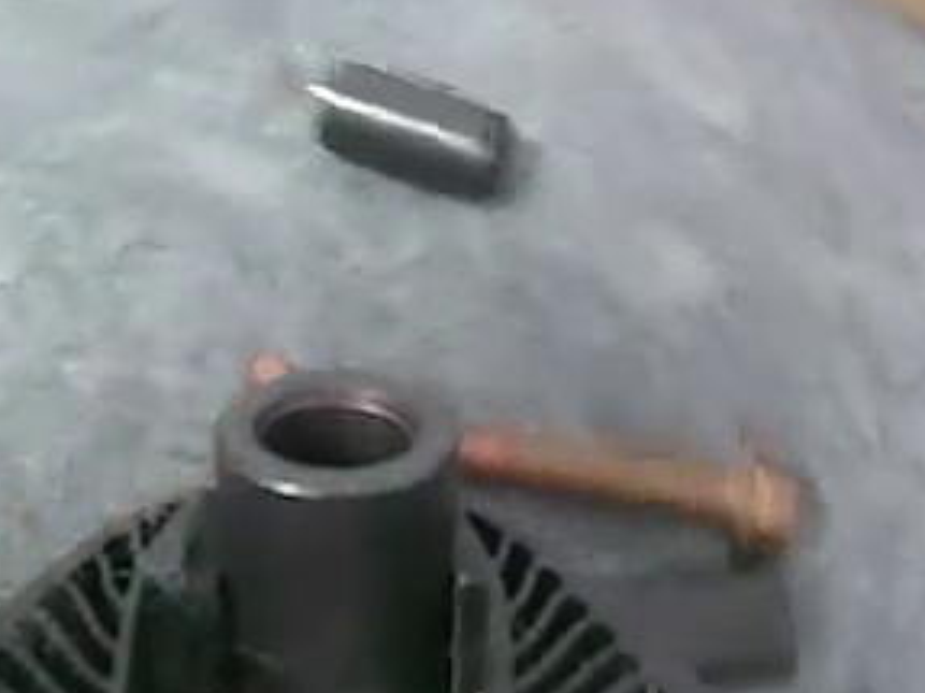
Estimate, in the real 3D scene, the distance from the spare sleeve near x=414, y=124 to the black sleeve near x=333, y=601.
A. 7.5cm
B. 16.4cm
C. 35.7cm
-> B.
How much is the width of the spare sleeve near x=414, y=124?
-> 1.9cm
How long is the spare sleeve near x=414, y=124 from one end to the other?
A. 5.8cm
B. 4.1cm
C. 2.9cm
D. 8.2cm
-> B.
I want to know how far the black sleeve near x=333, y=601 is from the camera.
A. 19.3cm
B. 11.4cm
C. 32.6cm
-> B.
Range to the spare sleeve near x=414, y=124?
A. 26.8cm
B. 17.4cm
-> A.
